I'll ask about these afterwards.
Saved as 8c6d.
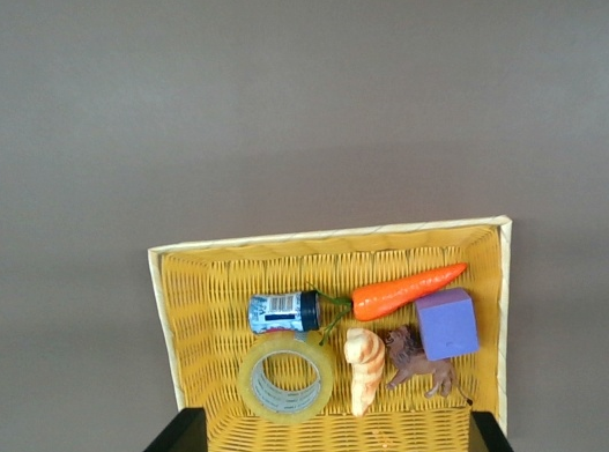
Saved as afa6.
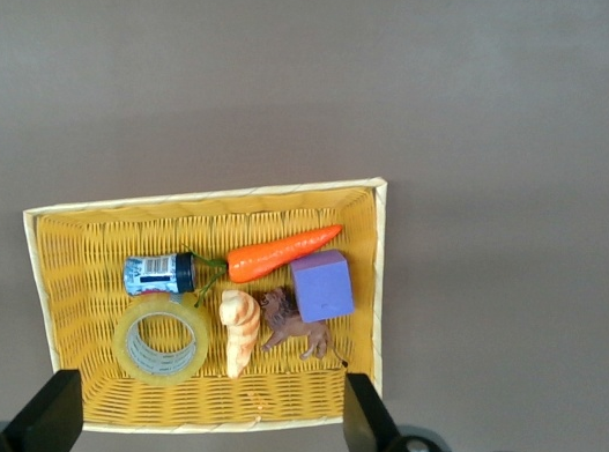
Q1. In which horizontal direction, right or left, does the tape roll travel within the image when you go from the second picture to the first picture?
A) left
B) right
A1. B)

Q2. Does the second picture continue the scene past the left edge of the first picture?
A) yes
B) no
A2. B)

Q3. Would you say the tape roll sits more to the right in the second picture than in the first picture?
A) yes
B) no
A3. B)

